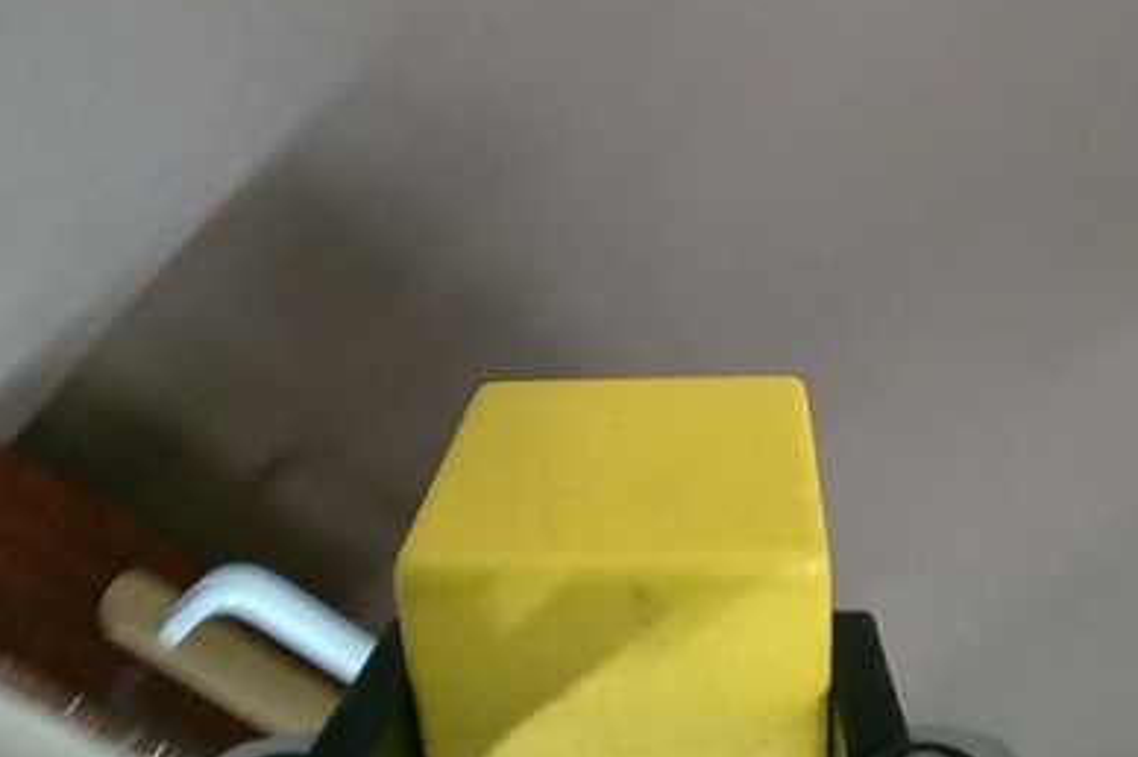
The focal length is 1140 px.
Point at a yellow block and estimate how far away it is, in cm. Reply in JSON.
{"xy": [617, 600], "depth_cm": 13.0}
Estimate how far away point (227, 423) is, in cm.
50.1
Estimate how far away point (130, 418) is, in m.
0.496
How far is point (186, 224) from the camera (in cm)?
46.2
